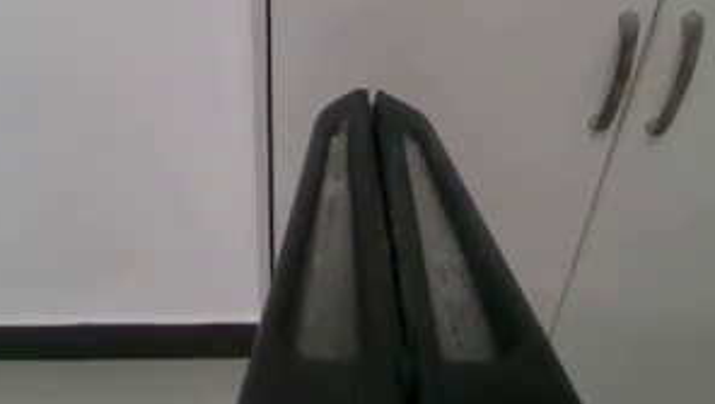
Seen from the camera, the cabinet at <467, 95> lies at a depth of 46.9 cm.
The distance from the camera to the spot at <600, 143> is 51.2 cm.
The direct distance between the cabinet at <467, 95> and the spot at <602, 318> works out to 25.7 cm.
Of the spot at <175, 56> and the spot at <353, 22>, the one sitting further away is the spot at <175, 56>.
